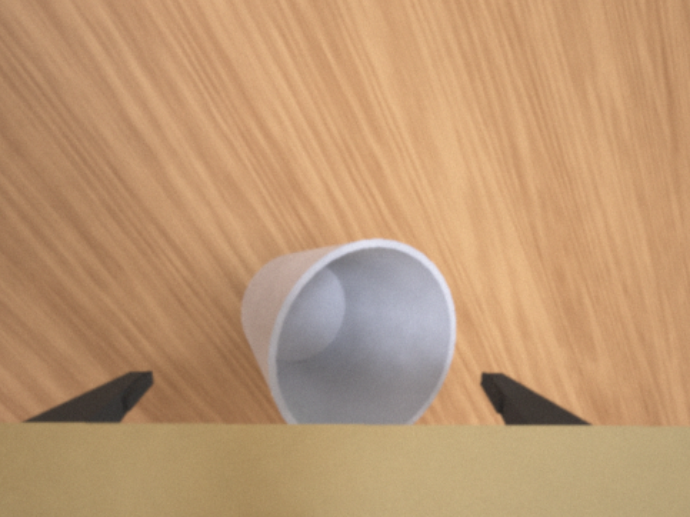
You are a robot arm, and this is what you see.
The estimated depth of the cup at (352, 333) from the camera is 263 mm.
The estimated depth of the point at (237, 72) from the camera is 234 mm.
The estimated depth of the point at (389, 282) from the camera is 233 mm.
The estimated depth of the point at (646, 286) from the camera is 429 mm.
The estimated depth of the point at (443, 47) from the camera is 290 mm.
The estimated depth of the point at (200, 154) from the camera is 229 mm.
